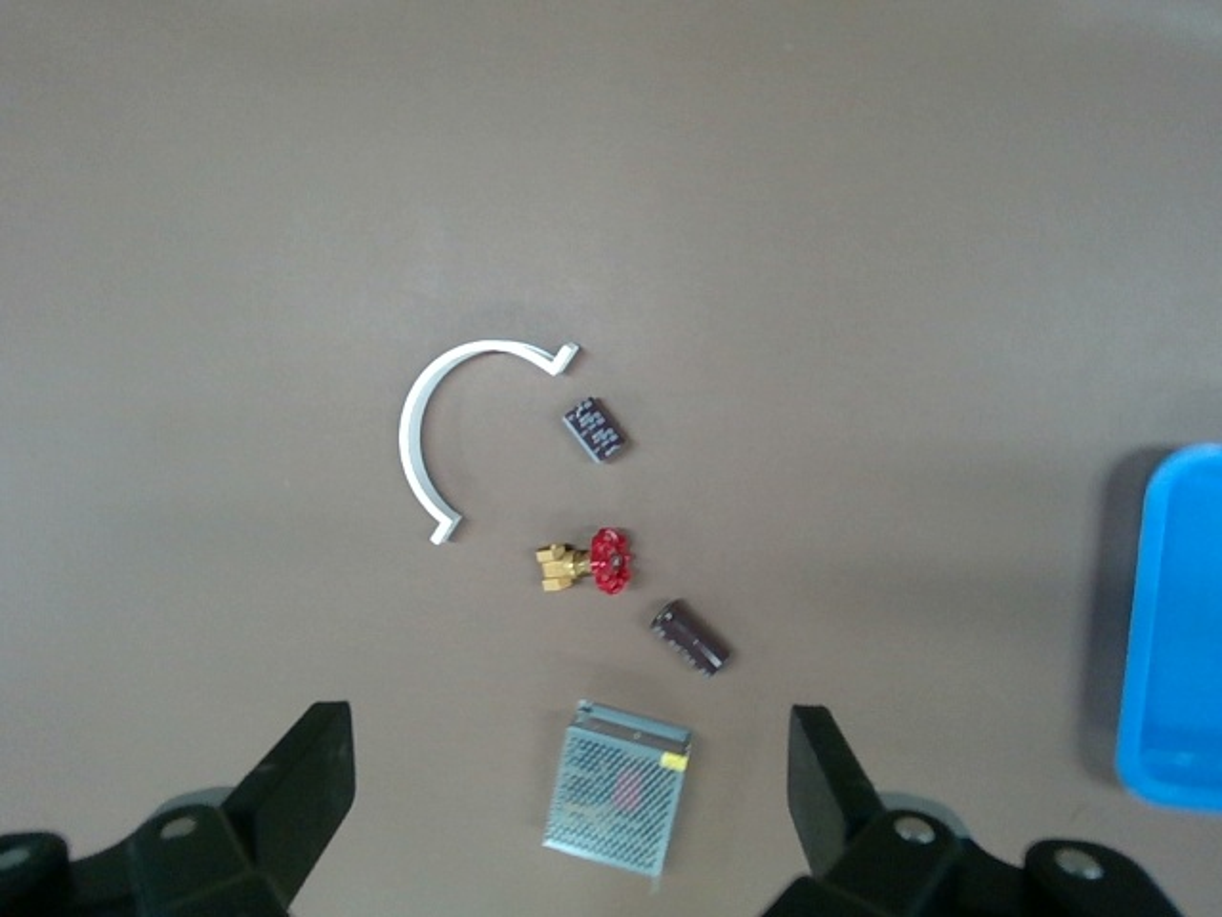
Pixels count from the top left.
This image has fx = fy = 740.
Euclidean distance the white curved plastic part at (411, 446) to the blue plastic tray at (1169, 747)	63.5 centimetres.
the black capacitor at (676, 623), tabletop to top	2.3 centimetres.
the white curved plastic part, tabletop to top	2.3 centimetres.
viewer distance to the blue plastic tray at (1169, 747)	55.5 centimetres.
